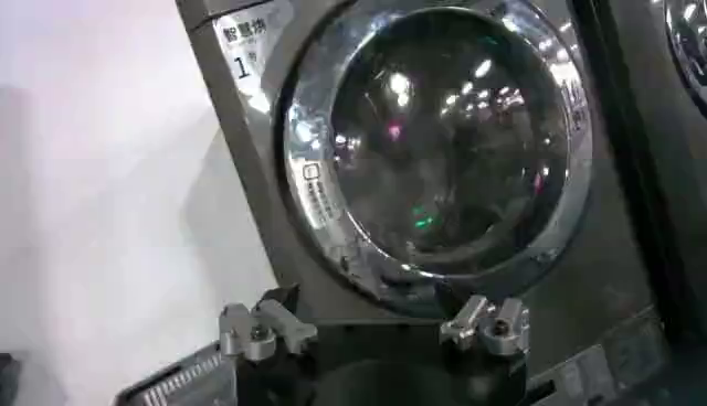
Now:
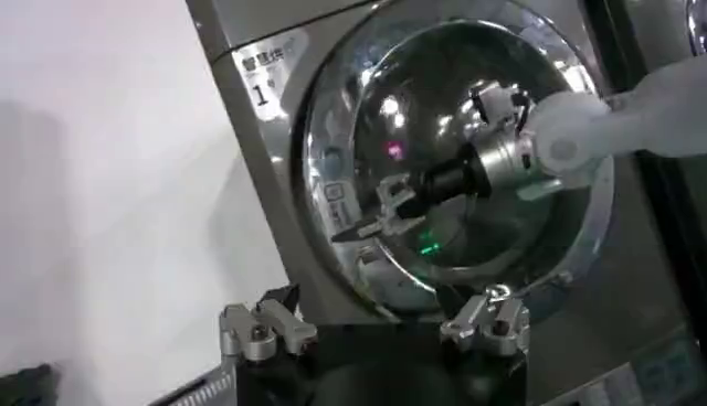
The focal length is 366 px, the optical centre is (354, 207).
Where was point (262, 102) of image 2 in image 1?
[243, 74]
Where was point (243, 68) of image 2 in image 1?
[224, 38]
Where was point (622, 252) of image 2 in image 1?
[597, 236]
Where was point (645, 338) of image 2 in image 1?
[616, 319]
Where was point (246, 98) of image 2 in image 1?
[227, 71]
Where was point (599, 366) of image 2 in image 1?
[573, 347]
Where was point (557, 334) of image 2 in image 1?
[534, 316]
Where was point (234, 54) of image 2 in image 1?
[215, 22]
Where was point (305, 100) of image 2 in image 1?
[289, 78]
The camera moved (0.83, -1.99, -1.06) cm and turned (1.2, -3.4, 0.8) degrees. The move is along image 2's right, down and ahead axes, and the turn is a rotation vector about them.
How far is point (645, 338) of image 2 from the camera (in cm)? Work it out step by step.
In image 1: (616, 319)
Lens distortion: small
With the camera's turn undone = (616, 319) rotated by (-1.2, 3.4, -0.8) degrees = (654, 329)
Parallax in x = 654 - 645 = 9 px, too small to triangulate
Depth ≈ 67.5 cm
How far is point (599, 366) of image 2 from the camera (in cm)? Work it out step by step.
In image 1: (573, 347)
Lens distortion: small
With the camera's turn undone = (573, 347) rotated by (-1.2, 3.4, -0.8) degrees = (608, 358)
Parallax in x = 608 - 599 = 9 px, too small to triangulate
Depth ≈ 65.6 cm
